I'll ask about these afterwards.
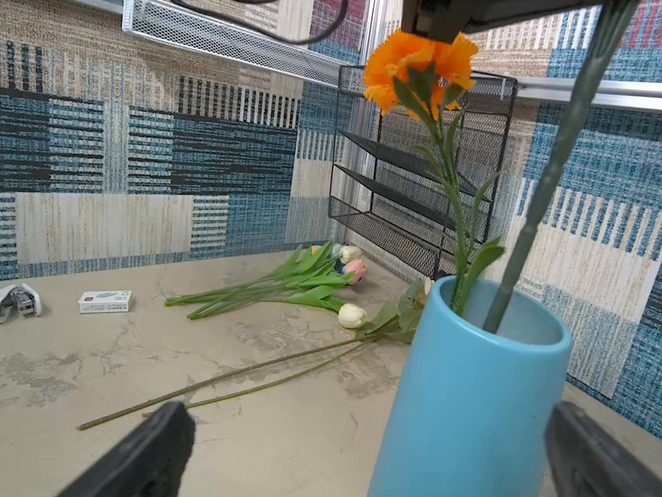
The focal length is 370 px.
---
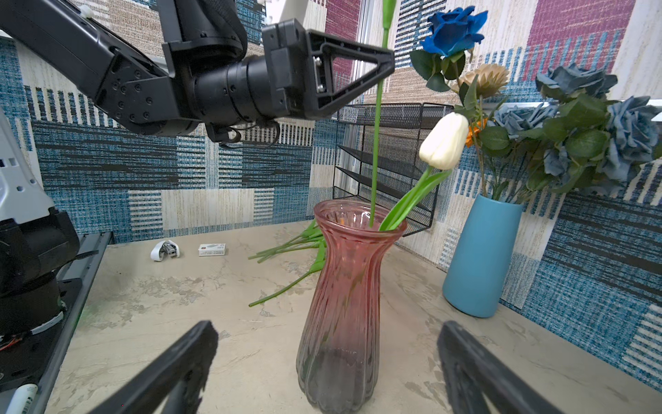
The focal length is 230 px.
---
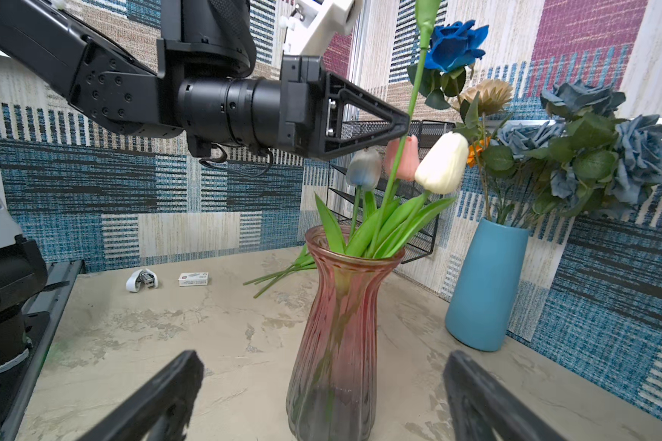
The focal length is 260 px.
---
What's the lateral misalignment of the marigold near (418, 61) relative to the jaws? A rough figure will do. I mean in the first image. 0.04 meters right, roughly.
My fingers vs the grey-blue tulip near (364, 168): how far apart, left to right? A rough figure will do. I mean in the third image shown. For the grey-blue tulip near (364, 168): 0.05 meters right.
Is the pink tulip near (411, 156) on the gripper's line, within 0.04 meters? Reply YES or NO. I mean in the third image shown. NO
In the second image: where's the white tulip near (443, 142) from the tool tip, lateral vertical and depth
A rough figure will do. The fingertips need to go 0.10 meters right, 0.04 meters up and 0.13 meters forward.
